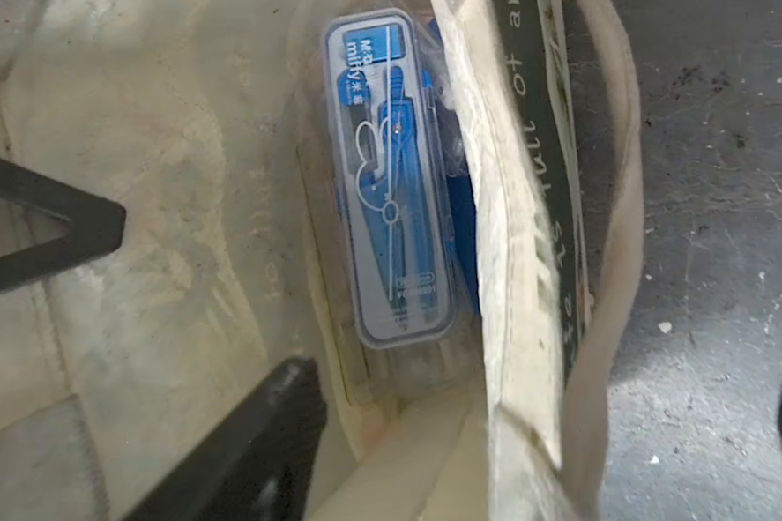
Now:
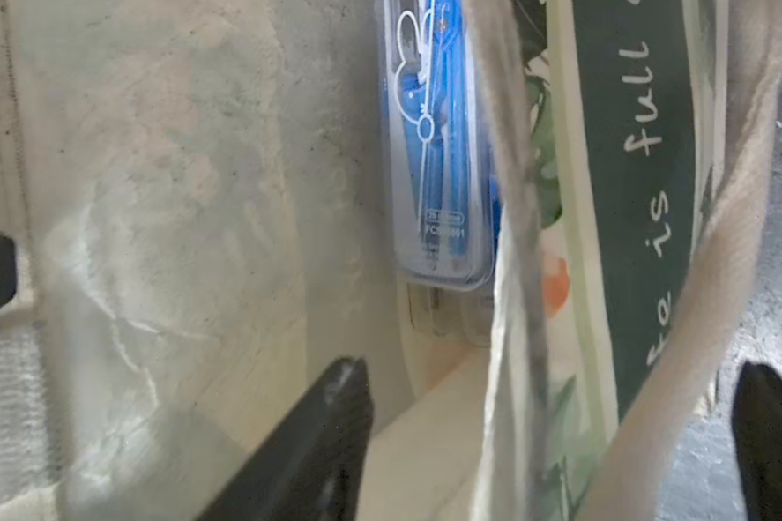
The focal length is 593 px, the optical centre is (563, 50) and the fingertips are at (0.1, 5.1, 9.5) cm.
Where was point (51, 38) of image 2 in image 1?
[50, 167]
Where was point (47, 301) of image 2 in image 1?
[76, 378]
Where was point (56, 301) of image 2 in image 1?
[84, 376]
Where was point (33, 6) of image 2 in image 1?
[32, 145]
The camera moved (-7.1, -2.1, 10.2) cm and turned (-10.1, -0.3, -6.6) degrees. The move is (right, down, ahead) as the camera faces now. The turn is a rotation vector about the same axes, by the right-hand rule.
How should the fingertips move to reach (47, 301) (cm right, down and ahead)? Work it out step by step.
Match in image 1: (76, 378)
Lens distortion: small, but non-square pixels can throw off triangulation
Estimated depth ≈ 16.1 cm
Right of the camera ≈ -14.0 cm
Down from the camera ≈ 6.4 cm
Offset = (right, down, depth) − fingertips = (-14.0, 6.4, 16.1) − (0.1, 5.1, 9.5) = (-14.1, 1.3, 6.6) cm
Between the fingers? no
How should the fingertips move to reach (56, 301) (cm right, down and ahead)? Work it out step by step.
Match in image 1: (84, 376)
Lens distortion: small, but non-square pixels can throw off triangulation
Estimated depth ≈ 16.3 cm
Right of the camera ≈ -13.9 cm
Down from the camera ≈ 6.4 cm
Offset = (right, down, depth) − fingertips = (-13.9, 6.4, 16.3) − (0.1, 5.1, 9.5) = (-14.0, 1.3, 6.8) cm
Between the fingers? no
